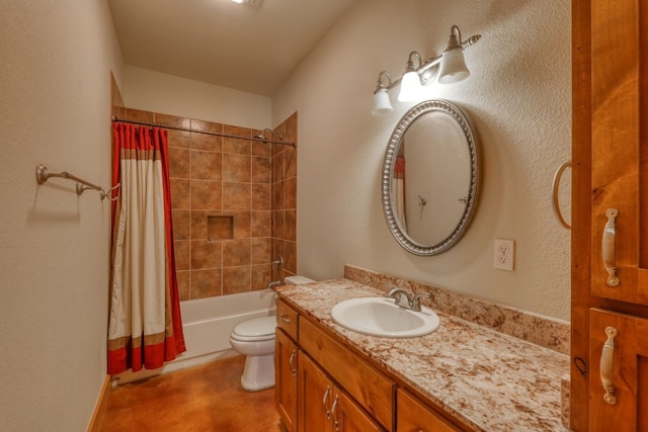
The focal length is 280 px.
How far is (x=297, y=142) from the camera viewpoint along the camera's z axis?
2.58 metres

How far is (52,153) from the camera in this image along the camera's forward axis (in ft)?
3.20

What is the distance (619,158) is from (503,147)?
62 centimetres

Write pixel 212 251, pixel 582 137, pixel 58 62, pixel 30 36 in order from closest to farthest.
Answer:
pixel 582 137 < pixel 30 36 < pixel 58 62 < pixel 212 251

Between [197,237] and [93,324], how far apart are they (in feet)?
4.27

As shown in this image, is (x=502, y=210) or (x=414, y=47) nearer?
(x=502, y=210)

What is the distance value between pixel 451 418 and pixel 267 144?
2.94 meters

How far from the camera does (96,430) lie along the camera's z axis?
1.57 m

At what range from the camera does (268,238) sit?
3.14m

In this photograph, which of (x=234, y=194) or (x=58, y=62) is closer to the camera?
(x=58, y=62)

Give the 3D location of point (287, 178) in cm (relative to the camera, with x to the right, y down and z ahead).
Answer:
(-36, -37, 277)

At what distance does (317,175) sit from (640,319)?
193 centimetres

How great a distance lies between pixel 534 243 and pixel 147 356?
97.8 inches

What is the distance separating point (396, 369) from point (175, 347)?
2121mm

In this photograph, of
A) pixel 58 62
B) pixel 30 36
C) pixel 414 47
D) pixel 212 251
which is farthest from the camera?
pixel 212 251

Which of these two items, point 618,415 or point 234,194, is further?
point 234,194

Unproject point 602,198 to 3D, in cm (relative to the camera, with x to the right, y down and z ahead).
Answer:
(48, -3, 48)

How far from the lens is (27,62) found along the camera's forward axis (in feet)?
2.67

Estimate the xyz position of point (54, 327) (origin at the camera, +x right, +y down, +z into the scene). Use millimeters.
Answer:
(-951, 393, 993)

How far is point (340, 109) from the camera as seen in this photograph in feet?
6.36

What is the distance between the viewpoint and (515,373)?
29.1 inches

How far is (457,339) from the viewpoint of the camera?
37.1 inches

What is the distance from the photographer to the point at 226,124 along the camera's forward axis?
293 centimetres
